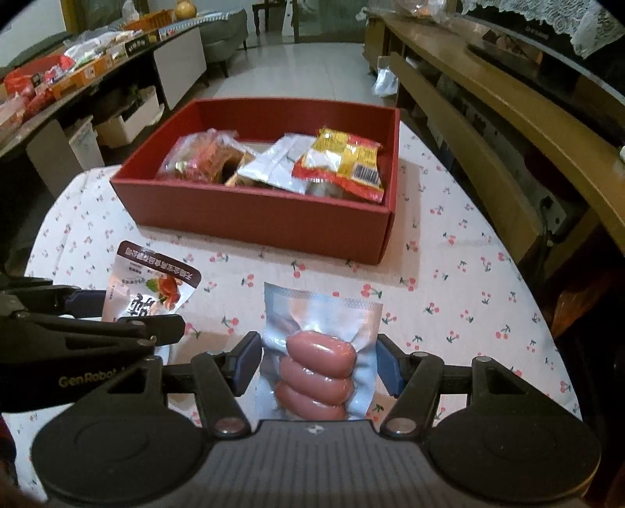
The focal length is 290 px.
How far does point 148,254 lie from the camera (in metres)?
0.18

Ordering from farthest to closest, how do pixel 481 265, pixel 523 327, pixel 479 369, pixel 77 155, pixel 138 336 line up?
pixel 77 155, pixel 481 265, pixel 523 327, pixel 138 336, pixel 479 369

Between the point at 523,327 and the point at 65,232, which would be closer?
the point at 523,327

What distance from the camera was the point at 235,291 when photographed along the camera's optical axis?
0.25m

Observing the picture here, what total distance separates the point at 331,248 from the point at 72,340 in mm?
209

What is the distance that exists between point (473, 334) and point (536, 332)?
7.5 centimetres

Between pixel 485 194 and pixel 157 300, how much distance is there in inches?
14.54

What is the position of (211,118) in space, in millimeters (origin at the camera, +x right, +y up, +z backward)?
(-149, 221, -359)

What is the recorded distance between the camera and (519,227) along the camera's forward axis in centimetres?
25.2

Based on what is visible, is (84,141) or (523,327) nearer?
(523,327)

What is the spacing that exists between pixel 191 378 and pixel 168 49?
4.141 feet

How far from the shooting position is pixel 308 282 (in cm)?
25.2

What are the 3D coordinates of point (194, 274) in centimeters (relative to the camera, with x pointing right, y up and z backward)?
(-8.2, -0.1, -18.8)

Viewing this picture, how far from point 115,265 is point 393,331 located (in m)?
0.22

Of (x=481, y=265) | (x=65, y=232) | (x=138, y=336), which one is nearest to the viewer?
(x=138, y=336)

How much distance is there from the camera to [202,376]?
0.08 meters

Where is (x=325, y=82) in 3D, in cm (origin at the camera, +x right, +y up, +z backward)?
(5.1, 94.4, -123.5)

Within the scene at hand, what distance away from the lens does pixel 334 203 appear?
0.21m

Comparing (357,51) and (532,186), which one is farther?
(357,51)

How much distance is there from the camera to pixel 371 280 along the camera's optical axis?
0.825 feet

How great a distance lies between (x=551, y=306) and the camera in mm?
264

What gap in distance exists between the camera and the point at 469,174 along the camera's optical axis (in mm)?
349

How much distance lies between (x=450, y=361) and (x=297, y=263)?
6.17 inches
